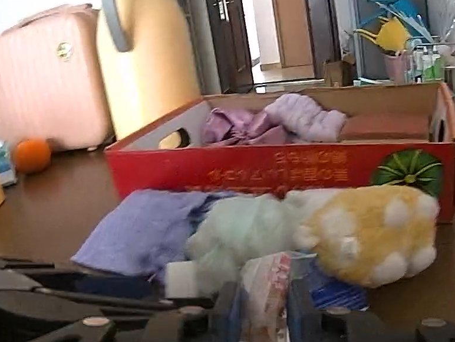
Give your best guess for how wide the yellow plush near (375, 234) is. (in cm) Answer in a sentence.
The physical width of the yellow plush near (375, 234) comes out to 5.4 cm.

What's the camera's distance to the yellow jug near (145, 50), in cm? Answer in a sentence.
Relative to the camera, the yellow jug near (145, 50) sits at a depth of 55.4 cm.

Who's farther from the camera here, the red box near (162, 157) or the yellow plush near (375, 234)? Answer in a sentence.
Between the red box near (162, 157) and the yellow plush near (375, 234), the one lying at greater depth is the red box.

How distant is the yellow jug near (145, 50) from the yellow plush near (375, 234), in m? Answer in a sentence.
The vector from the yellow plush near (375, 234) to the yellow jug near (145, 50) has a length of 0.449 m.

